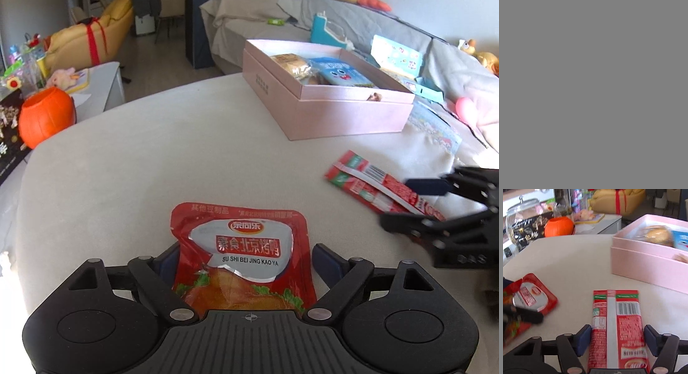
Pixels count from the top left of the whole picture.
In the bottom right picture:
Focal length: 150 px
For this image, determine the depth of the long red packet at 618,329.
about 13.5 cm
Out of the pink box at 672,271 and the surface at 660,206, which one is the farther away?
the surface at 660,206
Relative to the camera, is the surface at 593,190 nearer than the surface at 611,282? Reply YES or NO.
NO
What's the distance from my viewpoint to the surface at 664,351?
about 6.5 cm
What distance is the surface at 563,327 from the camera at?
about 17.4 cm
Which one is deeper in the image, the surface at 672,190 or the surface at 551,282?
the surface at 672,190
